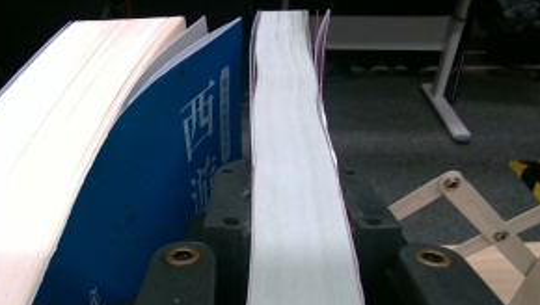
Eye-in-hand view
Does the purple cover at <304, 231> fall at a range of less than 19 centimeters from the camera? -> yes
The spot at pixel <451, 229> is how far from the camera in centimetres? -> about 123.5 centimeters
quick q: the spot at pixel <391, 149> farther from cam than the spot at pixel <164, 160>? -> yes
From this vantage point, how far off is the spot at pixel <425, 75> in centimetres? -> about 220.2 centimeters
What's the range from the camera to the spot at pixel <0, 129> in centimetres? -> about 8.9 centimeters
